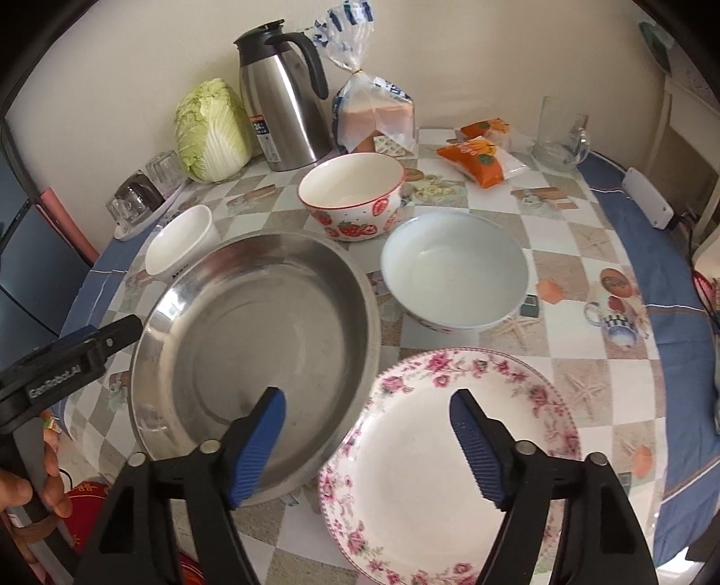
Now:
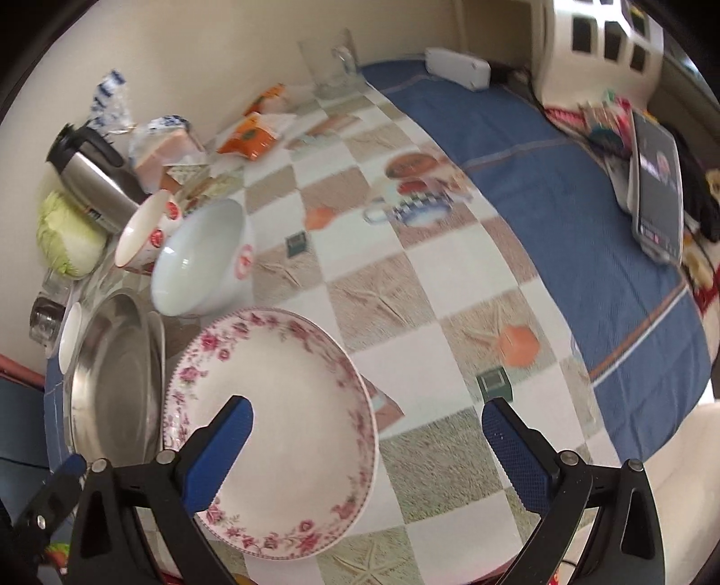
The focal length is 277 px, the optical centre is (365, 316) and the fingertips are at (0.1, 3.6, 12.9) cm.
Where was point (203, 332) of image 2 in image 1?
[440, 351]
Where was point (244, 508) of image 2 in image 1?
[393, 541]
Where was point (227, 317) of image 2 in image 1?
[476, 349]
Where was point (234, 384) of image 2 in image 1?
[433, 413]
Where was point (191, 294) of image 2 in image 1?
[415, 291]
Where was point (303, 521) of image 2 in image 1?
[459, 564]
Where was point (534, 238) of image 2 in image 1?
[670, 387]
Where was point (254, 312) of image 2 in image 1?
[508, 360]
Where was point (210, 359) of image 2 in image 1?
[423, 379]
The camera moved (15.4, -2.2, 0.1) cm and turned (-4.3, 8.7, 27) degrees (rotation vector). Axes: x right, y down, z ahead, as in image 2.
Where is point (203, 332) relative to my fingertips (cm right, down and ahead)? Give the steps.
Same point in image 1: (440, 351)
Lens distortion: too large to triangulate
Depth by eye ≈ 19.1 cm
Right of the camera ≈ -12.8 cm
Down from the camera ≈ 1.2 cm
From the fingertips = (right, down, depth) − fingertips = (-12.8, 1.2, 19.1) − (0.1, 3.6, 12.9) = (-12.9, -2.4, 6.2) cm
Between the fingers? no
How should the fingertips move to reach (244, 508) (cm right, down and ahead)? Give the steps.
Same point in image 1: (393, 541)
Lens distortion: too large to triangulate
Depth by eye ≈ 15.7 cm
Right of the camera ≈ -9.2 cm
Down from the camera ≈ 14.5 cm
From the fingertips = (right, down, depth) − fingertips = (-9.2, 14.5, 15.7) − (0.1, 3.6, 12.9) = (-9.3, 10.9, 2.8) cm
Between the fingers? no
